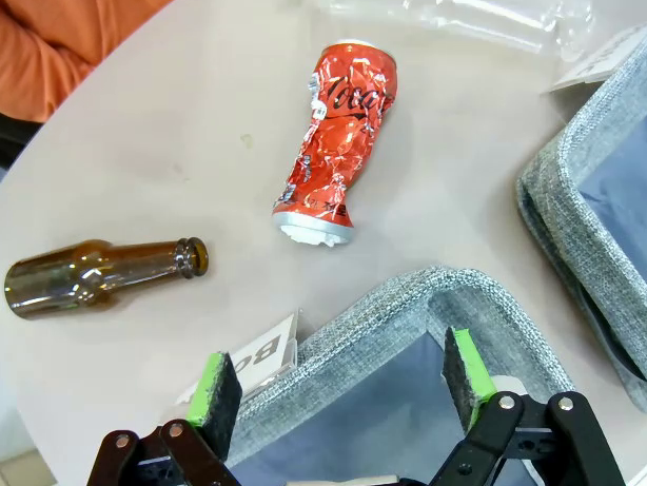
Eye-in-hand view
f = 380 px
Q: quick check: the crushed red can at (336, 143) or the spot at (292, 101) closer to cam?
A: the crushed red can at (336, 143)
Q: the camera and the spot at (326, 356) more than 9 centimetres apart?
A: yes
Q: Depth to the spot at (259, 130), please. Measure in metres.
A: 0.272 metres
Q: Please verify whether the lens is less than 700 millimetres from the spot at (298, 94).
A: yes
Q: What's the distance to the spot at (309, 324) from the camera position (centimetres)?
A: 25.0 centimetres
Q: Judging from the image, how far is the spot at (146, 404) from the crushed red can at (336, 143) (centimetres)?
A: 24.0 centimetres
